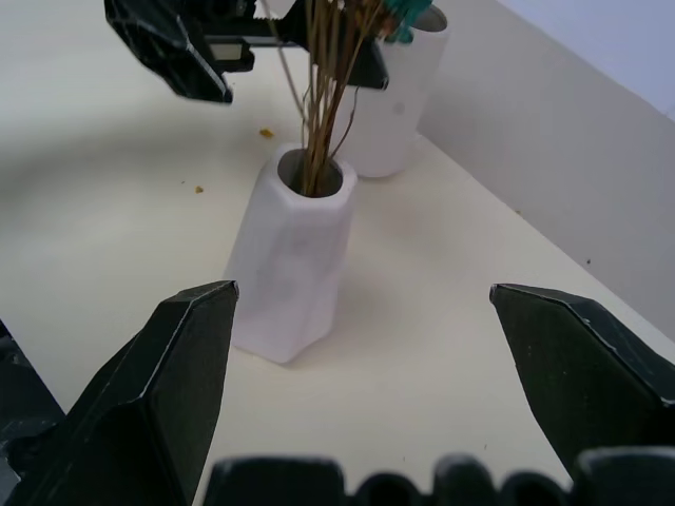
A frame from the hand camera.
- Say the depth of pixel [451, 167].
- About 443 millimetres from the camera.
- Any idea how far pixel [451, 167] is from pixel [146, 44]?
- Roughly 362 millimetres in a straight line.
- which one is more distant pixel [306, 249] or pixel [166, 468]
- Pixel [306, 249].
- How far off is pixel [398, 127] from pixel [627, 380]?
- 316 millimetres or so.
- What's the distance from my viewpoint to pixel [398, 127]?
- Looks like 352 millimetres.
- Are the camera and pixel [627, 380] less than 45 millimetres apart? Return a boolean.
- False
